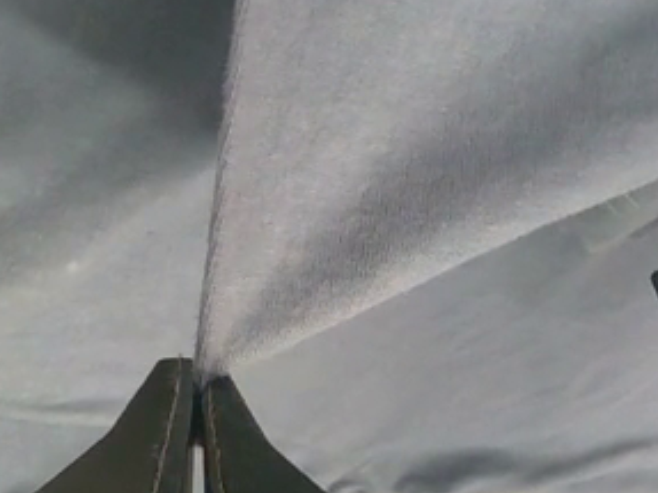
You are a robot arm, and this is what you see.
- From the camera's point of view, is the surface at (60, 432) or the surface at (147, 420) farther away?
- The surface at (60, 432)
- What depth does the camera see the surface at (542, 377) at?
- 35.4 cm
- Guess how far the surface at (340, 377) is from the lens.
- 31.1 cm
